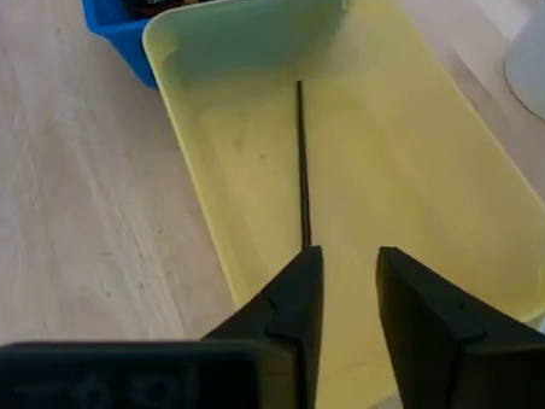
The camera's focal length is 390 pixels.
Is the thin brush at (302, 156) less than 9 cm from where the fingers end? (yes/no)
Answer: No
